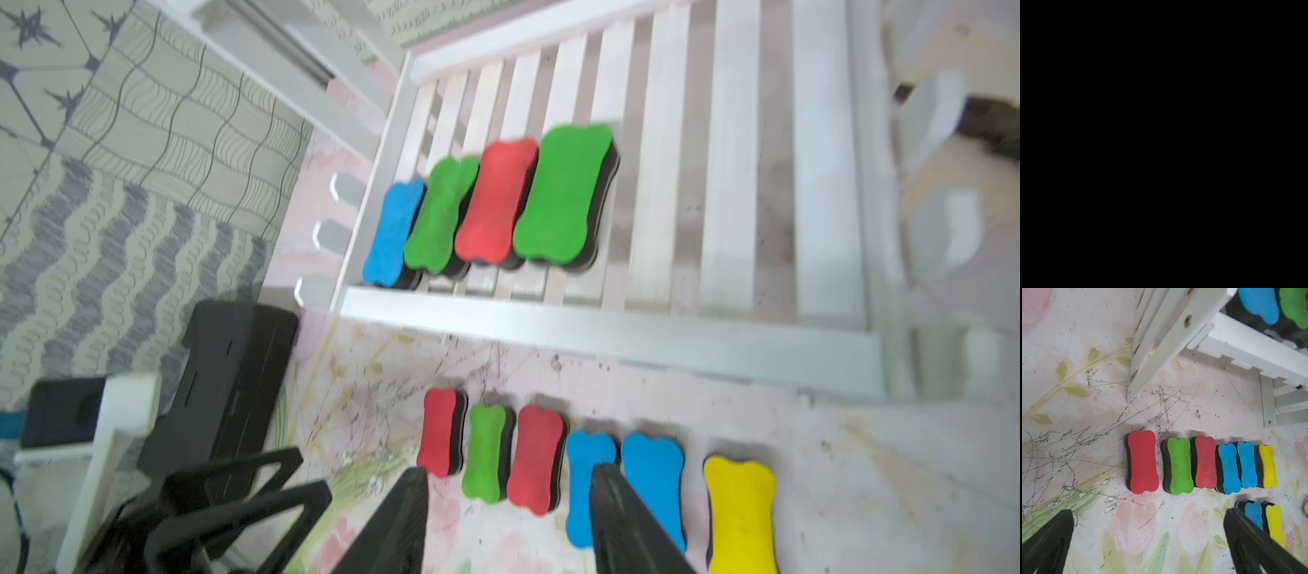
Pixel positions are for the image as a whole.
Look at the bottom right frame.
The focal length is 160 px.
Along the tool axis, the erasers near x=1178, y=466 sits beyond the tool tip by 11 cm.
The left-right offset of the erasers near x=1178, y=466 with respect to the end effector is 4 cm to the right.
